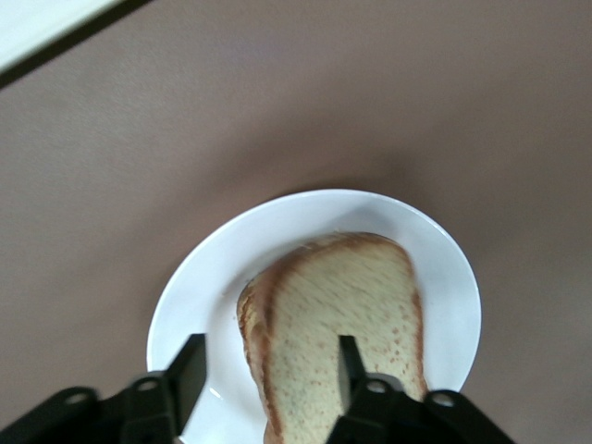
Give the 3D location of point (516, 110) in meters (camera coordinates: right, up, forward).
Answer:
(0.153, 0.079, 0.248)

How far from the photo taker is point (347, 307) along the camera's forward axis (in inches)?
8.47

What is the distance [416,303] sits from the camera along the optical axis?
0.23m

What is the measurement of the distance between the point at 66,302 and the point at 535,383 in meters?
0.39

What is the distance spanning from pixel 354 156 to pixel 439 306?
0.12 metres

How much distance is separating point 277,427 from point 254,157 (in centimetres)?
16.5

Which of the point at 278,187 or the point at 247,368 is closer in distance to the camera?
the point at 278,187

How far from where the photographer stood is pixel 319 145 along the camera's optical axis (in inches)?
9.26

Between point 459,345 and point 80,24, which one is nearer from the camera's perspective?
point 80,24

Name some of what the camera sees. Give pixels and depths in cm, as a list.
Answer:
- round white plate (443,269): 23.9 cm

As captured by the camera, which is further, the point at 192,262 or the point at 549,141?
the point at 549,141

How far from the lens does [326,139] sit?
0.770 feet

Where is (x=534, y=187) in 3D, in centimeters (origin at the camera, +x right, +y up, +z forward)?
(17.7, 2.7, 26.7)

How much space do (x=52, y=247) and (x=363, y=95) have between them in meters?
0.22

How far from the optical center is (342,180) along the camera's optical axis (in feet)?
0.80

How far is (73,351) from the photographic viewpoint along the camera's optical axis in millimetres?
246

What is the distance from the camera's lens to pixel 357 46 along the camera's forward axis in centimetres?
22.2

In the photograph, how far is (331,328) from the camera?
0.21 m
